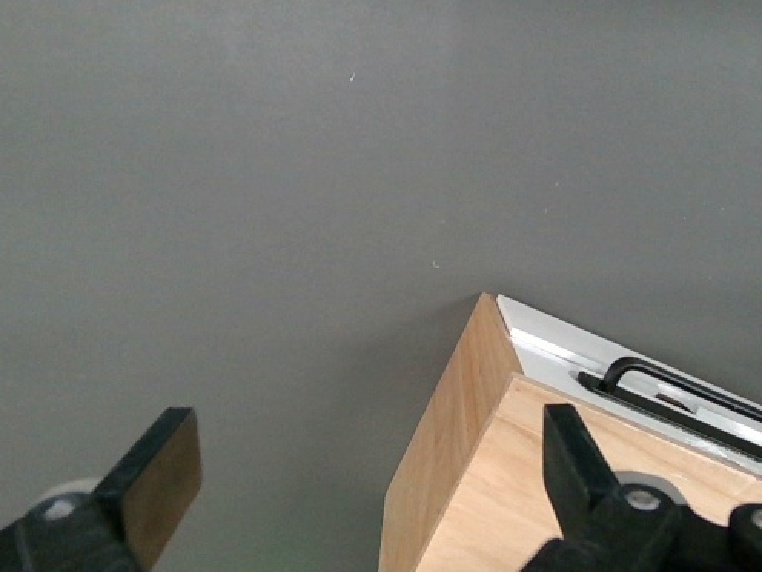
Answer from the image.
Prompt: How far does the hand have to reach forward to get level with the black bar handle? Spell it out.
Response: Thirty centimetres

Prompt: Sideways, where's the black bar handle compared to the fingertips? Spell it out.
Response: Right: eighteen centimetres

